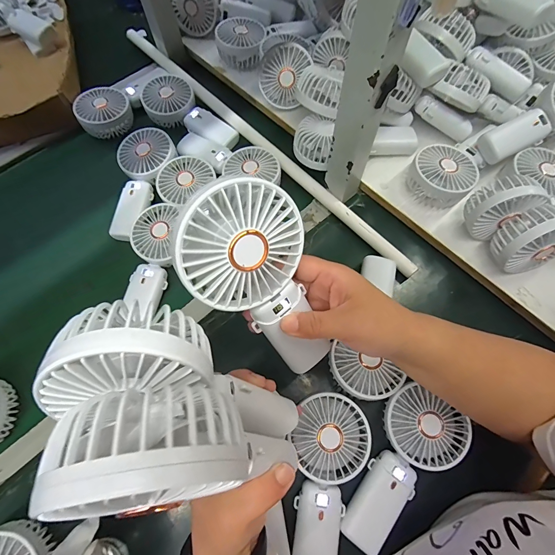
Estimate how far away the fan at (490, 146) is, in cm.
46.6
